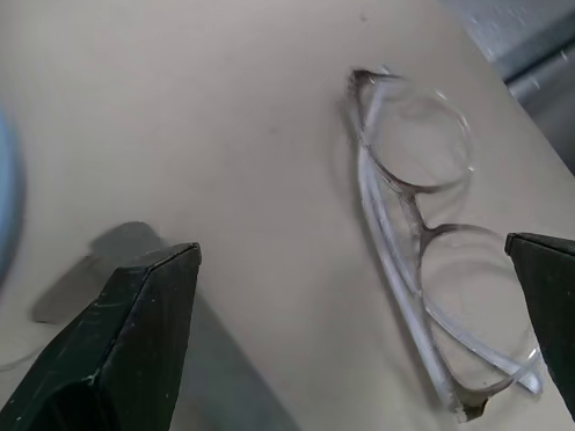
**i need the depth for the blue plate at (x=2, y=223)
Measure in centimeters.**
19.5 centimeters

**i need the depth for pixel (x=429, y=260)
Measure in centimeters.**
14.6 centimeters

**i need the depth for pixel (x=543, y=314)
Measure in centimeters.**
9.0 centimeters

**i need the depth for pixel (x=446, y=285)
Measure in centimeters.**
14.3 centimeters

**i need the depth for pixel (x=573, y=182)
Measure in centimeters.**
14.3 centimeters

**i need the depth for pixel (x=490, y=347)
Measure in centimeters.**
13.6 centimeters

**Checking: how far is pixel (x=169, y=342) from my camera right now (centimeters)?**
8.4 centimeters

